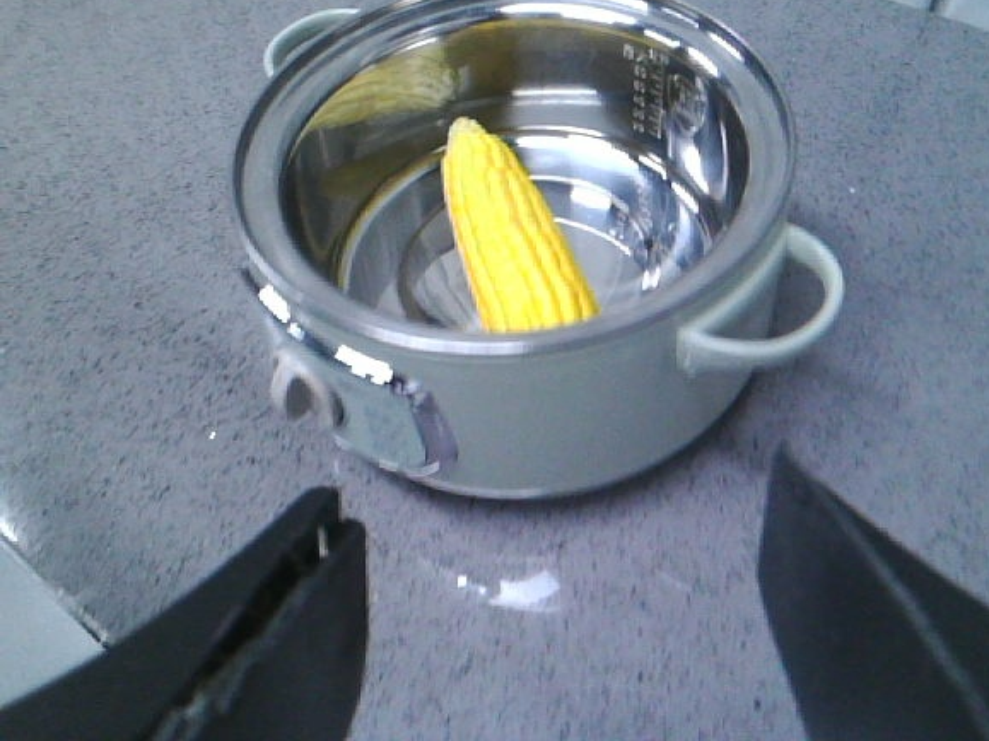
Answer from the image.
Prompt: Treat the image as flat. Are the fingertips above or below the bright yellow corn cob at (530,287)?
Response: below

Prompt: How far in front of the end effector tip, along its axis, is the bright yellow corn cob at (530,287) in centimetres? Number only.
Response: 24.1

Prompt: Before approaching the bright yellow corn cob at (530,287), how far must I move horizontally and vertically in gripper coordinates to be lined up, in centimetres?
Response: left: 0.9, down: 4.5

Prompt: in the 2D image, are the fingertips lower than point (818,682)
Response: no

